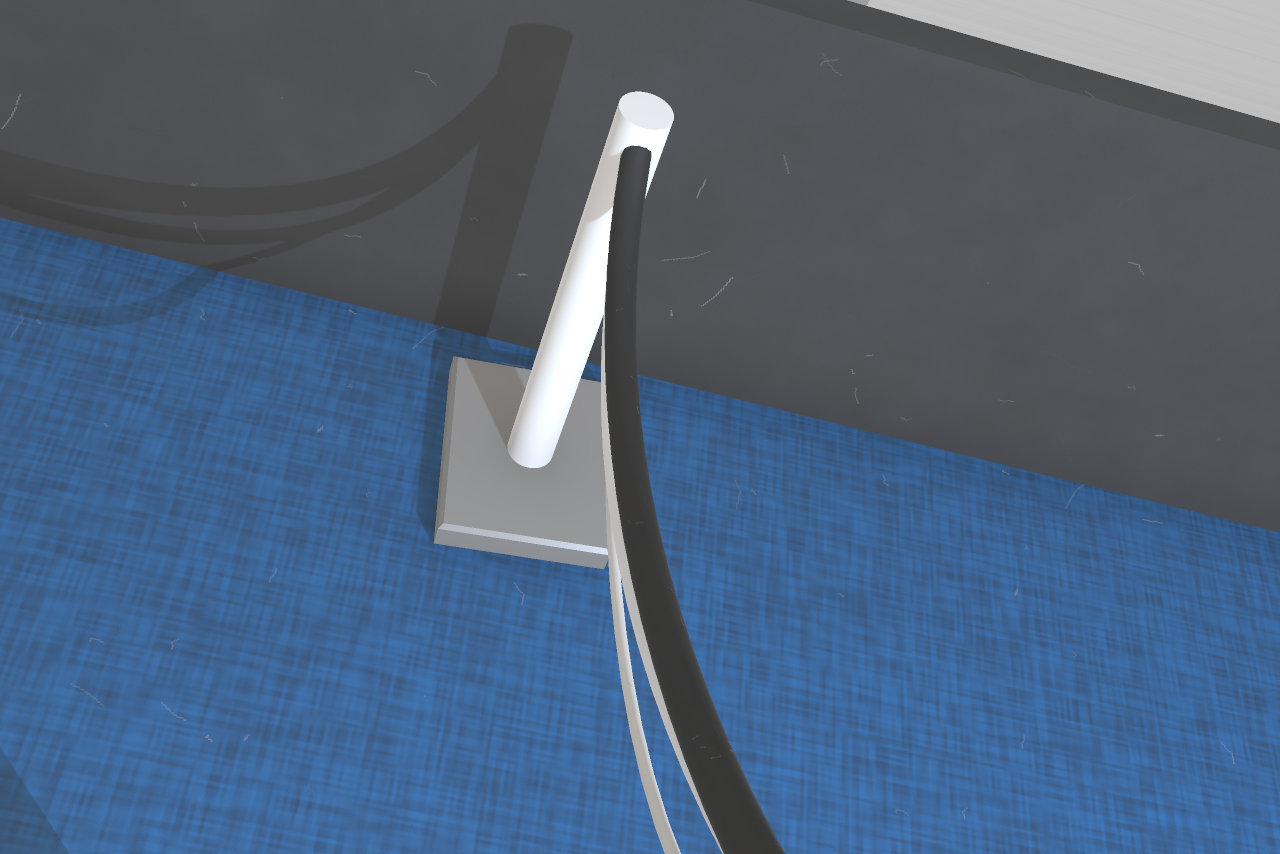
Input: depth from camera for the surface at (623, 23)
Round it. Spell it out.
Output: twenty-seven inches
Input: What is the direct line distance between the surface at (111, 561) and the surface at (778, 198)? Round it. Spell it out.
Output: thirteen inches
Input: What depth would a depth sensor at the camera report for the surface at (511, 461)? Round it. Spell it out.
Output: thirty inches
